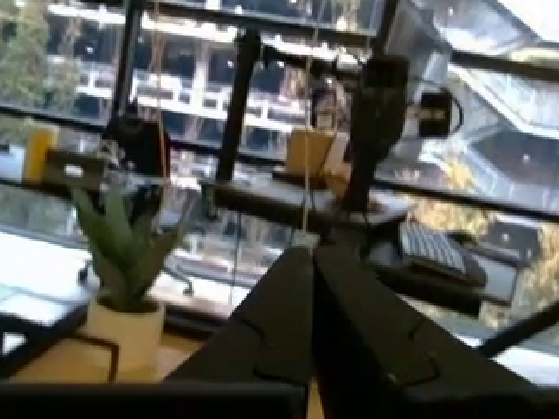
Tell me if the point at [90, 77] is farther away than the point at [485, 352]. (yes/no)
yes

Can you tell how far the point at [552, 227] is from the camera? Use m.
3.18

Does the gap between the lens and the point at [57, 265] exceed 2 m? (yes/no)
yes

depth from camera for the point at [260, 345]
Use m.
0.07

